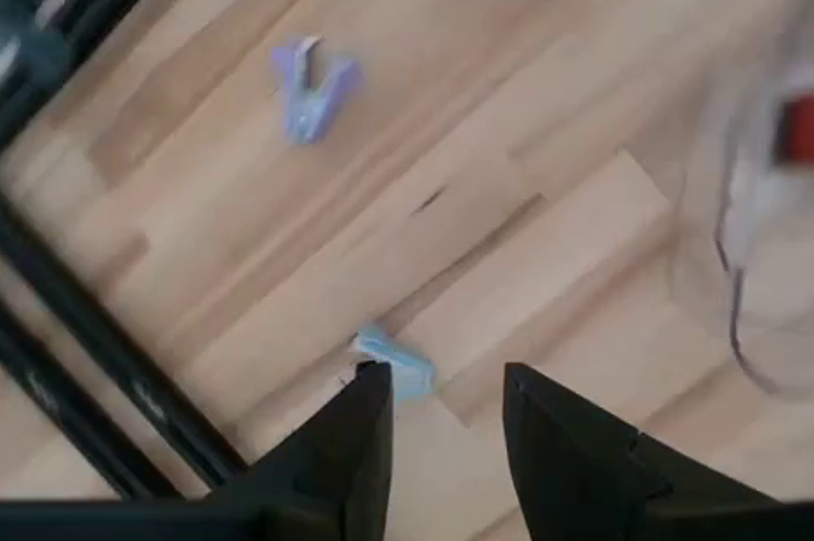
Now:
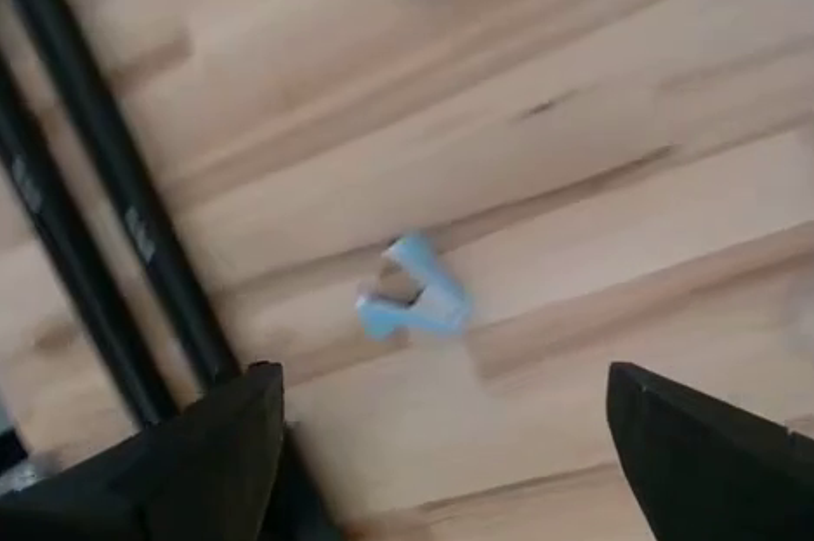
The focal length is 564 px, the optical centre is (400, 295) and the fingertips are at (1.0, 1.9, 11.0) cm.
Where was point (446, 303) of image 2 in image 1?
[412, 372]
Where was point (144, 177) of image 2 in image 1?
[140, 354]
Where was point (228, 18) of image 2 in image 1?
[171, 213]
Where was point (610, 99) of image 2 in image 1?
[478, 176]
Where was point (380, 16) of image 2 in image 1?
[286, 172]
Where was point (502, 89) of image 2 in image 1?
[397, 194]
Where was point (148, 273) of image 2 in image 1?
[164, 430]
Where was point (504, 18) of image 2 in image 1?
[380, 143]
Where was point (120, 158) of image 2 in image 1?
[115, 345]
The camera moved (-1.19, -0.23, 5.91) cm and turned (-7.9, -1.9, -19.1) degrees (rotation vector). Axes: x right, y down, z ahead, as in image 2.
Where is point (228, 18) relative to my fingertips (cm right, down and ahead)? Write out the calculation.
Same point in image 1: (171, 213)
Lens distortion: small
Corrected for the turn = (171, 213) rotated by (7.9, 1.9, 19.1) degrees = (237, 64)
Disparity in y = 64 - 18 = 46 px
Pixels from centre = 64 - 295 = -231 px
Depth = (focal length * move down - pixels from centre * move ahead) / disparity = (564 * (-0.23) - (-231) * 5.91) / 46 = (-129.72 - (-1365.21)) / 46 = 1235.49 / 46 = 26.9 cm
Right of the camera ≈ -8.3 cm
Down from the camera ≈ -13.4 cm
Offset = (right, down, depth) - fingertips = (-8.3, -13.4, 26.9) - (1.0, 1.9, 11.0) = (-9.3, -15.3, 15.9) cm
Would the fingertips close on that exact spot? no
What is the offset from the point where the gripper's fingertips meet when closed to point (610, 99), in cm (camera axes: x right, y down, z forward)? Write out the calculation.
Same point in image 1: (478, 176)
Lens distortion: small
Corrected for the turn = (478, 176) rotated by (7.9, 1.9, 19.1) degrees = (549, 130)
Disparity in x = 549 - 610 = -61 px
Pixels from centre = 549 - 400 = 149 px
Depth = (focal length * move right - pixels from centre * move ahead) / disparity = (564 * (-1.19) - 149 * 5.91) / (-61) = (-671.16 - 880.59) / (-61) = -1551.75 / (-61) = 25.4 cm
Right of the camera = (x - centre x) * depth / focal length = (610 - 400) * 25.4 / 564 = 9.5 cm
Down from the camera = (y - centre y) * depth / focal length = (99 - 295) * 25.4 / 564 = -8.8 cm
Offset = (right, down, depth) - fingertips = (9.5, -8.8, 25.4) - (1.0, 1.9, 11.0) = (8.5, -10.7, 14.4) cm
Would the fingertips close on that exact spot? no
